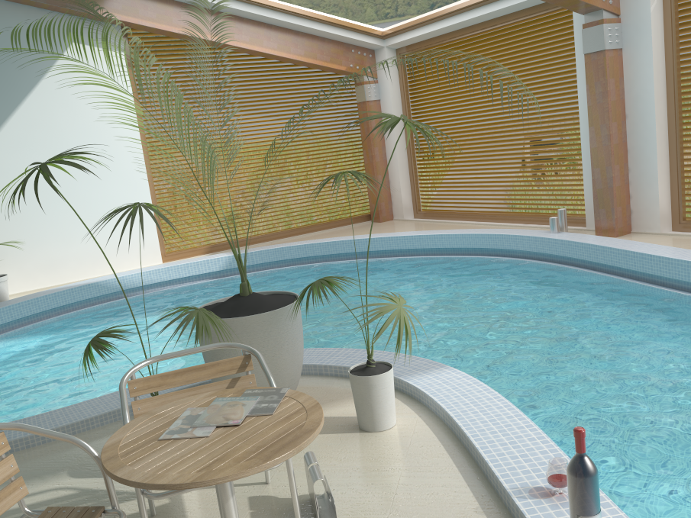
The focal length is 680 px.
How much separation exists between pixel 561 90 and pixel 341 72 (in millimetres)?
4028

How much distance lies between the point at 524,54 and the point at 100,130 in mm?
6308

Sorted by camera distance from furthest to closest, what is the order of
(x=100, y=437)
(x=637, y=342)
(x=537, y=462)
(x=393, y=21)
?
(x=393, y=21)
(x=637, y=342)
(x=100, y=437)
(x=537, y=462)

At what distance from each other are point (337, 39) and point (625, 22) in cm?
509

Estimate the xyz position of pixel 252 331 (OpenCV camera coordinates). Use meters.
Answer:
(-0.54, 0.42, 3.91)

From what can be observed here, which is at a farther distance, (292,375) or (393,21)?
(393,21)

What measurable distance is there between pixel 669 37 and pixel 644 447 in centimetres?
573

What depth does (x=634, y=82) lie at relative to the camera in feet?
26.0

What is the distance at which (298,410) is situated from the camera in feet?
7.25

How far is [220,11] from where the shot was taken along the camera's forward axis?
10.5 metres

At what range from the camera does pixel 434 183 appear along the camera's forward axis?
12.1 meters

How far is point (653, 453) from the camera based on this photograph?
359 centimetres

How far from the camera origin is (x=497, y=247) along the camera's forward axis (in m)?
9.15

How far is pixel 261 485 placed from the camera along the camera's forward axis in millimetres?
3227

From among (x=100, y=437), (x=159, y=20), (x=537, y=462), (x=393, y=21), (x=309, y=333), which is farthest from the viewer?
(x=393, y=21)

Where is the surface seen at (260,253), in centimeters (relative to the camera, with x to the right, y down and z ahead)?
(-130, -8, 1040)

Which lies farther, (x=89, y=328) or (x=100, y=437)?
(x=89, y=328)

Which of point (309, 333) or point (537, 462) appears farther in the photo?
point (309, 333)

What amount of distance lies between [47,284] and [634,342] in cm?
800

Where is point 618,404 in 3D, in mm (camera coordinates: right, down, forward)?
(1696, 905, 4224)

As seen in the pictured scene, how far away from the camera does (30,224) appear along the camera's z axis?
964 cm

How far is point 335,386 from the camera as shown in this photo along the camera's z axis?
4.42m

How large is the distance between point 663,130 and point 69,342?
7.19 meters
